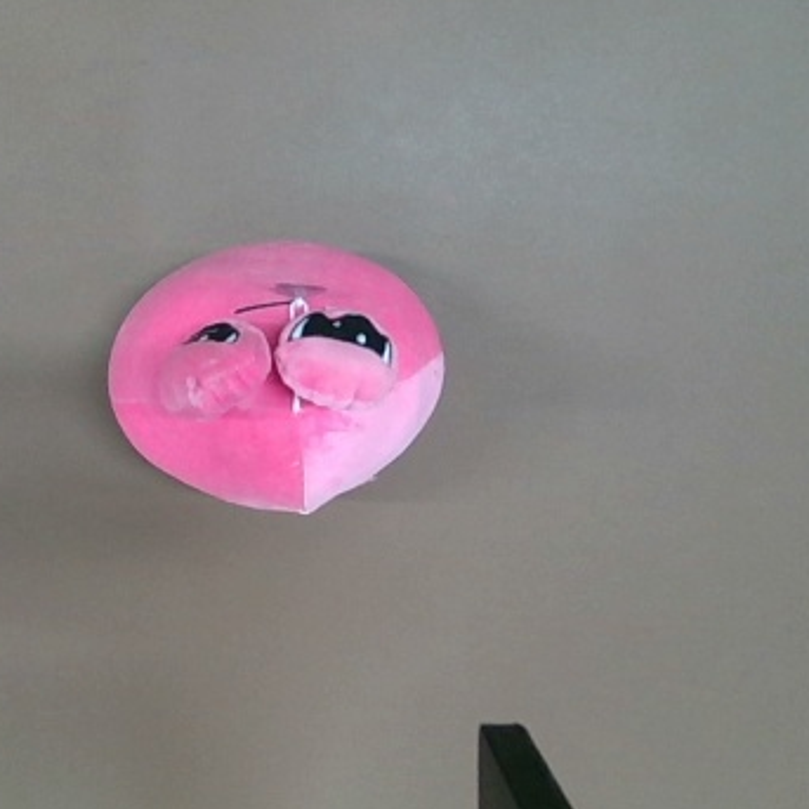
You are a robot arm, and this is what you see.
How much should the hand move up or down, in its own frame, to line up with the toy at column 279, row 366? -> It's 5.0 cm up in the gripper's frame.
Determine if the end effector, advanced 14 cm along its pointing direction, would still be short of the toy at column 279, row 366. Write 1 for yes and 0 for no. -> 1
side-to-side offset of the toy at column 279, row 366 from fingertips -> Maybe 1.7 cm to the right.
